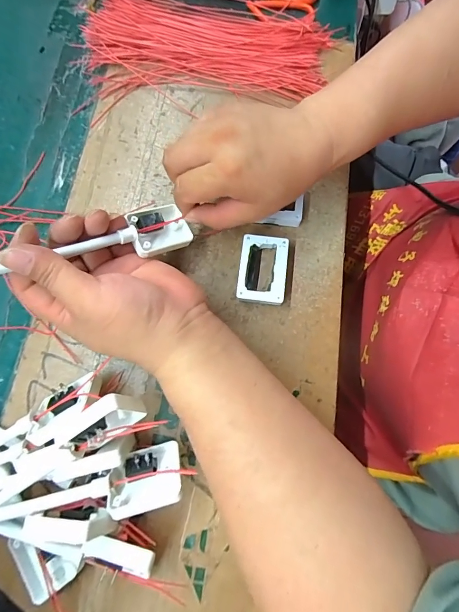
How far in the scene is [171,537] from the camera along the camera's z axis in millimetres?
285

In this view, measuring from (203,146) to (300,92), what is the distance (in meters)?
0.165

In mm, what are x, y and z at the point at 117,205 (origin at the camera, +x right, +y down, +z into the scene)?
(-105, -98, 320)

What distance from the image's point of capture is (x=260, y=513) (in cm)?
21.6

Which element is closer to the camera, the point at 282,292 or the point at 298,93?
the point at 282,292

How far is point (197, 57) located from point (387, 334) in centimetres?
33.5

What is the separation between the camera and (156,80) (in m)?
0.330

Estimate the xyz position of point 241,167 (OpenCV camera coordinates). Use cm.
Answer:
(0.9, -9.6, 22.3)

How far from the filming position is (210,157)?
230 mm

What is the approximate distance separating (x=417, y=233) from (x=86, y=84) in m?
0.382

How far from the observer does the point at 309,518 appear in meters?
0.210

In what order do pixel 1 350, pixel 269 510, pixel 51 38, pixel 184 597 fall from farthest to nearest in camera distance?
pixel 51 38, pixel 1 350, pixel 184 597, pixel 269 510

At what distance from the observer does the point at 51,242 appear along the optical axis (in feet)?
0.802

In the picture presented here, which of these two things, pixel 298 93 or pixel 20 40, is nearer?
pixel 298 93

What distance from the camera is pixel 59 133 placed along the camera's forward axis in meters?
0.335

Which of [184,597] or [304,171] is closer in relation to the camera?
[304,171]

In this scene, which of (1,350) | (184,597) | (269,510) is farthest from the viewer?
(1,350)

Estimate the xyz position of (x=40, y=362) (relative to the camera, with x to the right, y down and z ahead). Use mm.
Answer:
(-155, 42, 305)

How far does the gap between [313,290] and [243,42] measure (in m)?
0.274

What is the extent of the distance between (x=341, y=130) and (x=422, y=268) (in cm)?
14.3

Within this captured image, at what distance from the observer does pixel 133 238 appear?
0.263 meters

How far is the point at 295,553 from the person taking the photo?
207 millimetres

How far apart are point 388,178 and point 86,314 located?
40.1 cm
